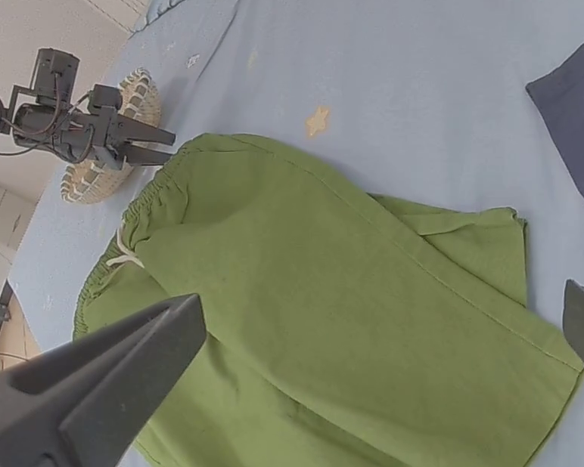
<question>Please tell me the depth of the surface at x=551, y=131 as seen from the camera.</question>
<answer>~8.2 inches</answer>
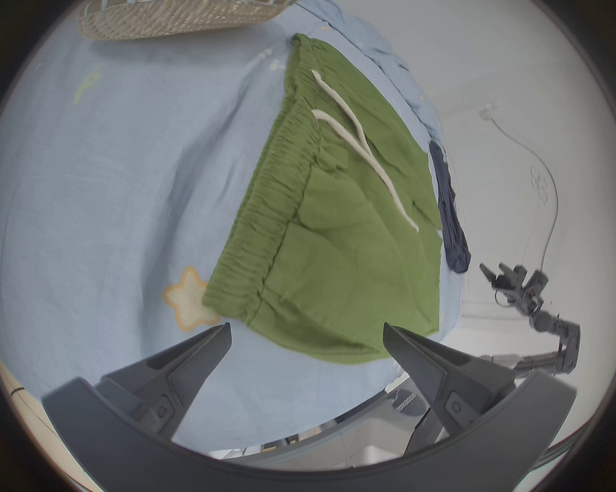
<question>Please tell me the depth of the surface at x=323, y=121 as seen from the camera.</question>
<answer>~4.8 inches</answer>
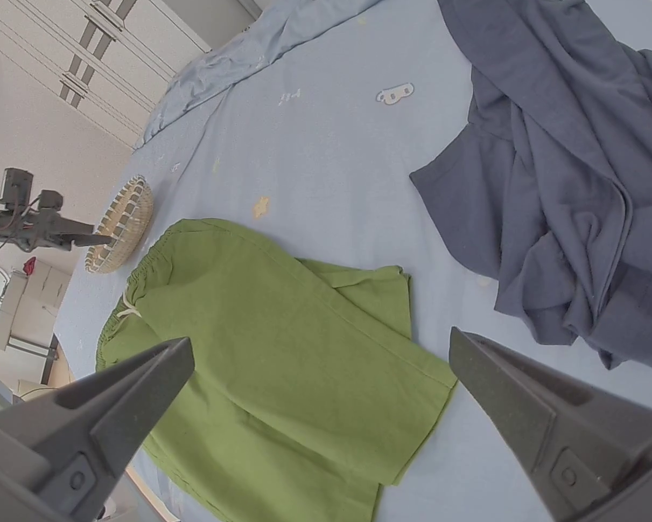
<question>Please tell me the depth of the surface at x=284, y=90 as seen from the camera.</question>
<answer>~18.8 inches</answer>
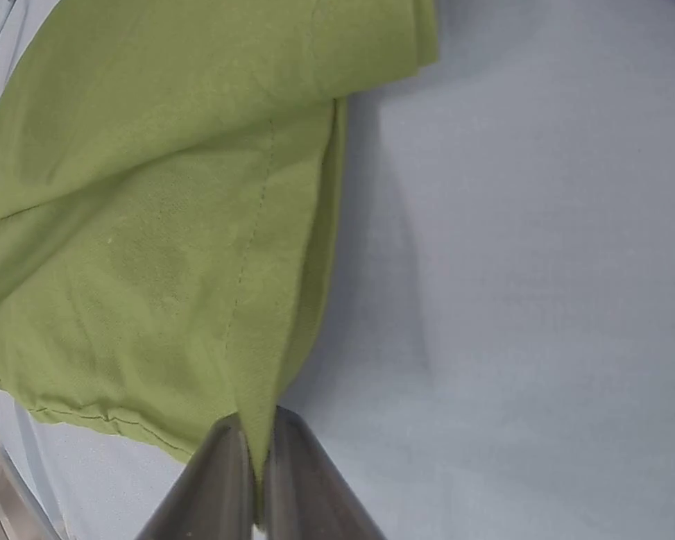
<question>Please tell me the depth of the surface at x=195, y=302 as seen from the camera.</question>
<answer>~4.4 inches</answer>
